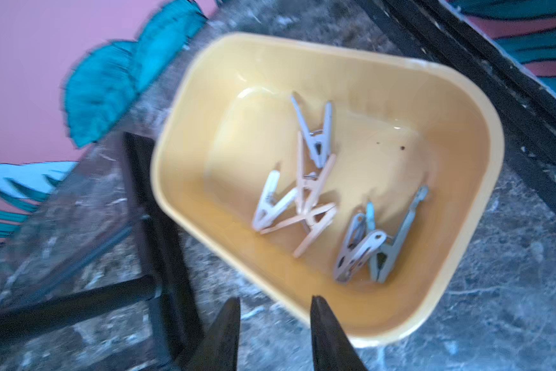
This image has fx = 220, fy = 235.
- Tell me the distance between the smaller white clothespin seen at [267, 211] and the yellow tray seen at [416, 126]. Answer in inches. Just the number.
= 5.6
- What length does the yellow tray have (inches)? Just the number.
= 9.7
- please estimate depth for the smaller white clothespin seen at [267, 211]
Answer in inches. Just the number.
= 8.4
